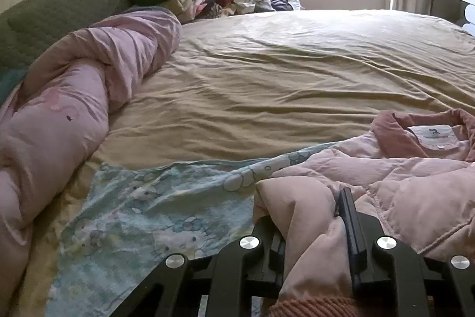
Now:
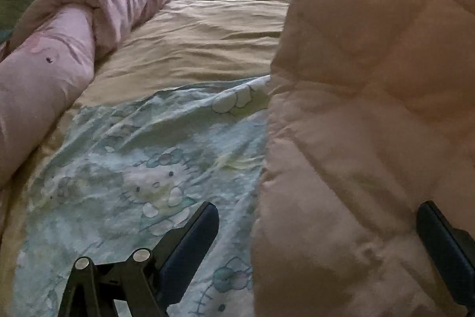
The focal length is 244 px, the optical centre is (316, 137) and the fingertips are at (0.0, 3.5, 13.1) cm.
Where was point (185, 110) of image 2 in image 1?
[201, 186]
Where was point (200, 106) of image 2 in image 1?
[213, 185]
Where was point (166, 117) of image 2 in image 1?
[185, 190]
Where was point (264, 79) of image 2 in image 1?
[263, 164]
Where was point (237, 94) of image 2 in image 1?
[243, 176]
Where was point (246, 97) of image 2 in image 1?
[250, 179]
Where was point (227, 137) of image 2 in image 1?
[236, 213]
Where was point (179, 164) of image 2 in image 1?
[200, 231]
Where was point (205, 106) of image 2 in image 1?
[218, 185]
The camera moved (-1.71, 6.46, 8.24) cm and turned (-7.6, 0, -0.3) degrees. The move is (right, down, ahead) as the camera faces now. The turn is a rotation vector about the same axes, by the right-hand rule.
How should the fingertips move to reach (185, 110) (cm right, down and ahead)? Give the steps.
Match in image 1: (201, 186)
Lens distortion: too large to triangulate
Depth by eye ≈ 28.2 cm
Right of the camera ≈ -16.8 cm
Down from the camera ≈ -3.5 cm
Offset = (right, down, depth) - fingertips = (-16.8, -3.5, 28.2) - (0.0, 3.5, 13.1) = (-16.8, -7.0, 15.1) cm
Between the fingers? no
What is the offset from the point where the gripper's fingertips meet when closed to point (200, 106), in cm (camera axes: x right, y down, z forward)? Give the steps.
Match in image 1: (213, 185)
Lens distortion: too large to triangulate
Depth by eye ≈ 28.2 cm
Right of the camera ≈ -14.6 cm
Down from the camera ≈ -3.9 cm
Offset = (right, down, depth) - fingertips = (-14.6, -3.9, 28.2) - (0.0, 3.5, 13.1) = (-14.6, -7.4, 15.1) cm
Between the fingers? no
